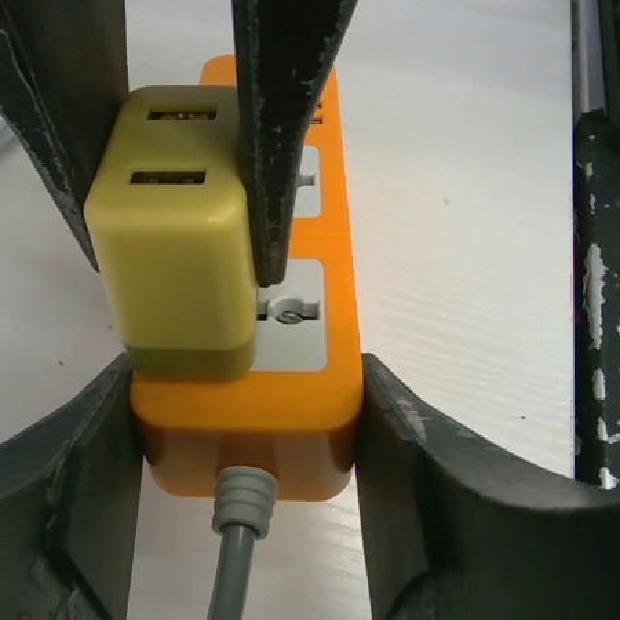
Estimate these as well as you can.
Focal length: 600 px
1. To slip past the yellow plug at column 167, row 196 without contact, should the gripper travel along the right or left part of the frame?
right
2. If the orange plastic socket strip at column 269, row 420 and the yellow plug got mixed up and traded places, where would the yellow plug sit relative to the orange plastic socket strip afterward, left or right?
right
